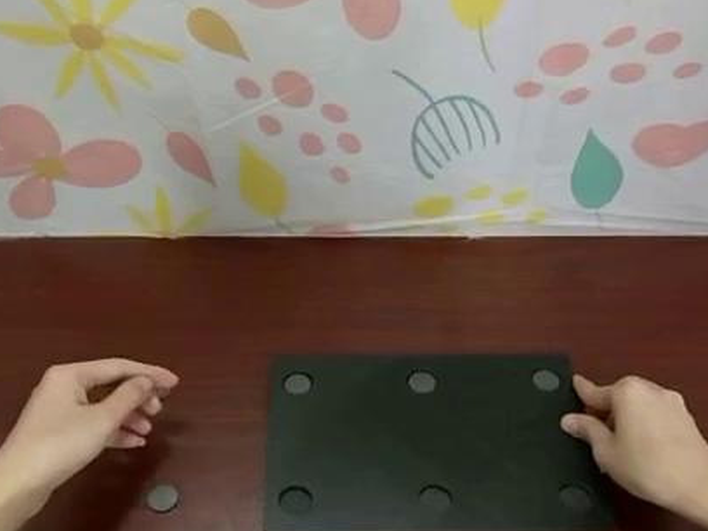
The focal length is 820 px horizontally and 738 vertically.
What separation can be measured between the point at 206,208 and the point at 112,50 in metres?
0.184

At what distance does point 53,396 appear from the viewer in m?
0.481

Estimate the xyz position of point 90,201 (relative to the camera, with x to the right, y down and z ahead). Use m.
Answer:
(-0.227, -0.061, 0.699)

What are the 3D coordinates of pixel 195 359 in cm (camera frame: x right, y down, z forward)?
(-12.1, 8.0, 62.4)

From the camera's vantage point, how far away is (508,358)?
2.032 feet

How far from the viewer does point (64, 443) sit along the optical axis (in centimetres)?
46.0

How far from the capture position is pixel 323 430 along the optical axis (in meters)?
0.573

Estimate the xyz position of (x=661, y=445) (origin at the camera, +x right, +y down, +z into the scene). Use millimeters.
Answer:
(176, 115, 482)

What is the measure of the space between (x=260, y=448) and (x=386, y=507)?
0.321ft

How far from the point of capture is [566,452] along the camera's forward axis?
0.557m

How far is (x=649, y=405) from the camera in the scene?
510 millimetres

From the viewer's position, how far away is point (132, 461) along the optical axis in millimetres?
565

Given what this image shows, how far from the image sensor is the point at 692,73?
603mm

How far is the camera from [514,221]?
70.7 centimetres
